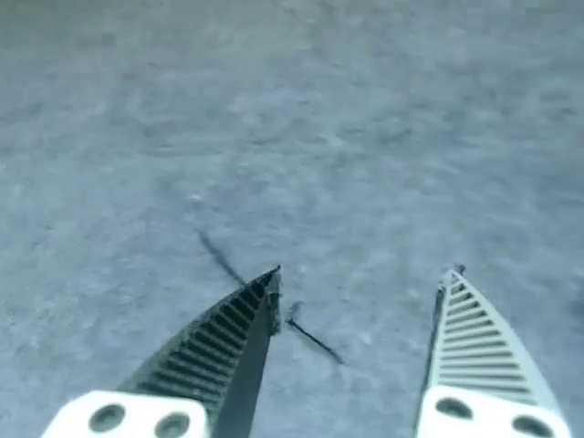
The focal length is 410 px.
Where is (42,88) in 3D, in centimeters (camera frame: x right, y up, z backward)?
(-17.3, 9.0, -28.7)

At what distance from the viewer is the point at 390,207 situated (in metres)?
0.20

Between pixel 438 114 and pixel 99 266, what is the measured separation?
21.0 cm

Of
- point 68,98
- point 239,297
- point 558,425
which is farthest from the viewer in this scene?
point 68,98

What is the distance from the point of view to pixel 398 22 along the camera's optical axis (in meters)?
0.21

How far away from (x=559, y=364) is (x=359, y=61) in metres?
0.17

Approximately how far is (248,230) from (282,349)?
0.06 m

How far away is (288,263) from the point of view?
215mm

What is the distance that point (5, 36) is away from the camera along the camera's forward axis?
0.31 metres

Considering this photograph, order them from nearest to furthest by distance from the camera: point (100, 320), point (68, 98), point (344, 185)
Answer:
point (344, 185) → point (100, 320) → point (68, 98)

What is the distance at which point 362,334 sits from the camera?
0.652ft

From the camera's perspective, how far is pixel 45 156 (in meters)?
0.28

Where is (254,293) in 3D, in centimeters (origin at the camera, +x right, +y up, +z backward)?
(-1.1, -2.2, -11.8)

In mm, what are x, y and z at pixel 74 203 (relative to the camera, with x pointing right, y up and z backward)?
(-138, 9, -264)

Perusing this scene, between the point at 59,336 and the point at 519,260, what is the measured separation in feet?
0.85

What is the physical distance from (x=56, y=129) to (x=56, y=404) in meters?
0.17

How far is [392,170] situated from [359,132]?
0.03m

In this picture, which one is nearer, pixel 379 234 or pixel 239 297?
pixel 239 297

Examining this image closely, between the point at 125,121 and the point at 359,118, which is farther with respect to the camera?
the point at 125,121

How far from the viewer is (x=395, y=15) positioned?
0.707 feet

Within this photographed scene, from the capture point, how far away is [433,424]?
0.07m

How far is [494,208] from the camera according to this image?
188 mm

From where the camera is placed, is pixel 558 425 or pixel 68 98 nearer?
pixel 558 425
